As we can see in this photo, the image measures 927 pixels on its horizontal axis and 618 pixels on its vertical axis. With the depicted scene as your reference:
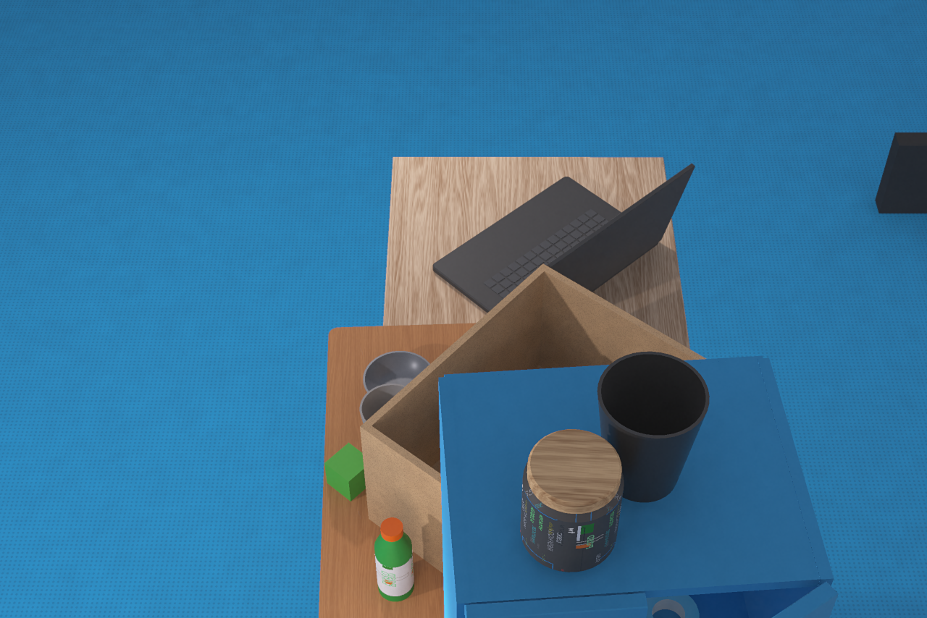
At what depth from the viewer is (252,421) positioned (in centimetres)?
327.0

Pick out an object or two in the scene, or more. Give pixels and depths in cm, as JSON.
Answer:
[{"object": "jar", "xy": [571, 500], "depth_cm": 105.5}, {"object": "cup", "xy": [655, 409], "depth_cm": 117.9}]

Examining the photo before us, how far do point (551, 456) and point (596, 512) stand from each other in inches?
2.18

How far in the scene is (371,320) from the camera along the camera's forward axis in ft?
11.432

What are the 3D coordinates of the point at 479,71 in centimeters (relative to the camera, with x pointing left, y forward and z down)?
(-4.7, 416.5, -71.4)

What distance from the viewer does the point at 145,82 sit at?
13.563 feet

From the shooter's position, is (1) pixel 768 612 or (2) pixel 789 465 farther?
(1) pixel 768 612

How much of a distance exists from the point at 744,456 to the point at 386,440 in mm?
735

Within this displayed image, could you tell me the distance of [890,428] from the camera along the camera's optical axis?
3.250 meters

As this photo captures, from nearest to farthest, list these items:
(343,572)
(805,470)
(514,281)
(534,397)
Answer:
(534,397) < (343,572) < (514,281) < (805,470)

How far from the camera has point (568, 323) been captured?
2.099 m

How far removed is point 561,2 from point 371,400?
8.604 feet

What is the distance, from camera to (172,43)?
4.263m

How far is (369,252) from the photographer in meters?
3.649

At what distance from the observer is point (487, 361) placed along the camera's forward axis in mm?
2057

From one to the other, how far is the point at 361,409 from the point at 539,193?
0.638m

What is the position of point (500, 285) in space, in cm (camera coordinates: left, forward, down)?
(-6.1, 232.7, -3.9)

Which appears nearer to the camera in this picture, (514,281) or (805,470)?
(514,281)
